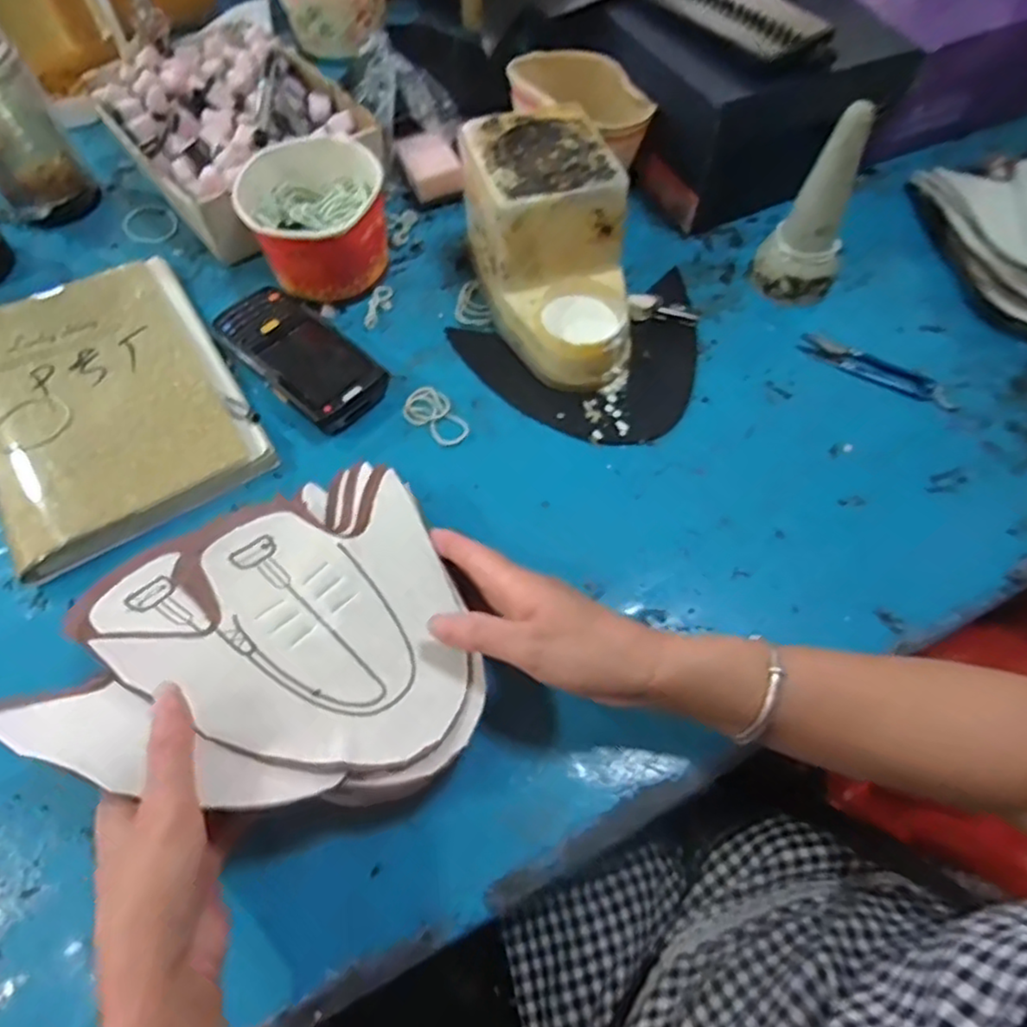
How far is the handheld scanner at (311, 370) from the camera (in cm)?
52.0
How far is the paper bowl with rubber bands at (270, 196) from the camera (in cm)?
55.4
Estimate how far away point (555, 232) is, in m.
0.466
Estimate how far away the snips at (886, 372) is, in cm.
53.2
